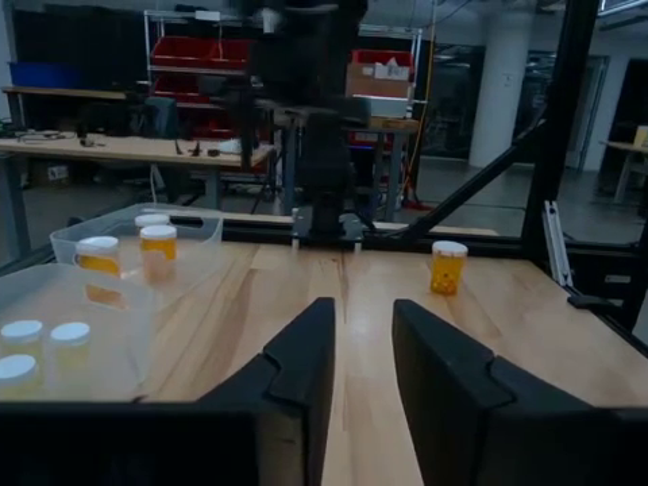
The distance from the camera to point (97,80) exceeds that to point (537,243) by 3.52 m.
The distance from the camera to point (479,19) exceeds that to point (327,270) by 4.30 m.
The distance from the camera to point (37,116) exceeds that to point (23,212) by 0.92 m.
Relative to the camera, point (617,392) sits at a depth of 0.41 m.
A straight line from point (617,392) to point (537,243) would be 0.38 m long.
